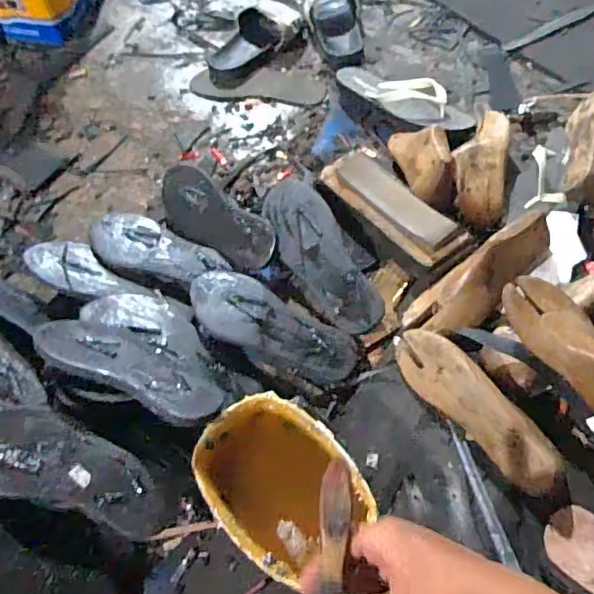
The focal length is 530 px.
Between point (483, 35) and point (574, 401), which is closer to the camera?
point (574, 401)

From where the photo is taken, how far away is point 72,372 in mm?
602

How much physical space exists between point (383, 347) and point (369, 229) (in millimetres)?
194

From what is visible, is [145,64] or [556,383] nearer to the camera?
[556,383]

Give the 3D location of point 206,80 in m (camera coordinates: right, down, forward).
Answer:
(-0.167, -0.404, 0.990)

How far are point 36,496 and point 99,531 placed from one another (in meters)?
0.074

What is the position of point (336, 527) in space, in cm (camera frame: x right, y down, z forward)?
(2.9, 16.5, 38.5)

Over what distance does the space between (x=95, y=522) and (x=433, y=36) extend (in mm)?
994

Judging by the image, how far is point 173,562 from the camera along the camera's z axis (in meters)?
0.587

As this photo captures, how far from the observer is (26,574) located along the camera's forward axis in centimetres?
55.7

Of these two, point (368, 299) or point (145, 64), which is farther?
point (145, 64)

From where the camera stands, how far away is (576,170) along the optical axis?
75.0 cm

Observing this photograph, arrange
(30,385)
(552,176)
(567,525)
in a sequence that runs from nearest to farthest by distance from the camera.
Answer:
1. (567,525)
2. (30,385)
3. (552,176)

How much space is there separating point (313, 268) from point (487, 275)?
23.0 cm

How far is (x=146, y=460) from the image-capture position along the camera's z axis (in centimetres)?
57.3

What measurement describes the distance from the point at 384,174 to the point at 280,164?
198 millimetres

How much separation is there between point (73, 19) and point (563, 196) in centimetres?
97.6

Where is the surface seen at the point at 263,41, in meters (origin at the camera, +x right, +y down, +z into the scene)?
(-0.062, -0.490, 1.011)

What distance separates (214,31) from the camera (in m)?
1.050

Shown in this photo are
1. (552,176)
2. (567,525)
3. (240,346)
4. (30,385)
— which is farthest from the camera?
(552,176)

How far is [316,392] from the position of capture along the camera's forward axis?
0.664m

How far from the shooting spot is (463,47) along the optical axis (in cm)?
100.7

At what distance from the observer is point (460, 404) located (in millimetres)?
613
